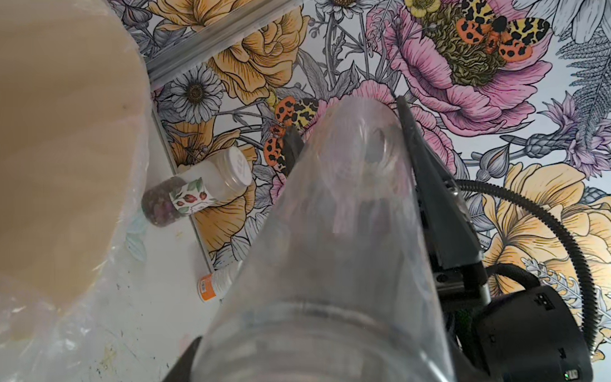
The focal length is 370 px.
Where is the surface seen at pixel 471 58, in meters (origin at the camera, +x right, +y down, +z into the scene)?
(0.307, -0.230, 0.653)

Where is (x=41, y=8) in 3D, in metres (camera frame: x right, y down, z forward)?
(-0.160, -0.105, 0.225)

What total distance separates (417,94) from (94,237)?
622 mm

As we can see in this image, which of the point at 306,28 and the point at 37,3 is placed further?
the point at 306,28

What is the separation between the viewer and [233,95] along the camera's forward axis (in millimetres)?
778

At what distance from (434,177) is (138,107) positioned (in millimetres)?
181

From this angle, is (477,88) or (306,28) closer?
(477,88)

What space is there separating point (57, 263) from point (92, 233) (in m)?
0.02

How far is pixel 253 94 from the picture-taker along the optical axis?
0.77 m

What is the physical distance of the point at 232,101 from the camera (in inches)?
30.65

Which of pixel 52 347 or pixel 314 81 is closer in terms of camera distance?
pixel 52 347

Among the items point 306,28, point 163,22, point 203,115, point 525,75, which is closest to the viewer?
point 525,75

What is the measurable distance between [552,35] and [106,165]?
72.1 cm

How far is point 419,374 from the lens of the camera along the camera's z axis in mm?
80

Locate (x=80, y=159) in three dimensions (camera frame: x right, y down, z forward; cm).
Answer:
(-12.1, -1.7, 20.8)

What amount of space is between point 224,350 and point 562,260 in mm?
719

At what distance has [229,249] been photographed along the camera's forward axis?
804 mm

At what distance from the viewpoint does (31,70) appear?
0.799ft

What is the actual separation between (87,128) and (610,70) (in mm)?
762

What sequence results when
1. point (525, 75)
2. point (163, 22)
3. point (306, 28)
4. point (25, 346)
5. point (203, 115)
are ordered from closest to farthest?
1. point (25, 346)
2. point (525, 75)
3. point (163, 22)
4. point (306, 28)
5. point (203, 115)

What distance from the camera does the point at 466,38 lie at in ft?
2.15

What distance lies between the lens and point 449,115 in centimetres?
67.0

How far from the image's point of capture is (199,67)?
79.5 cm
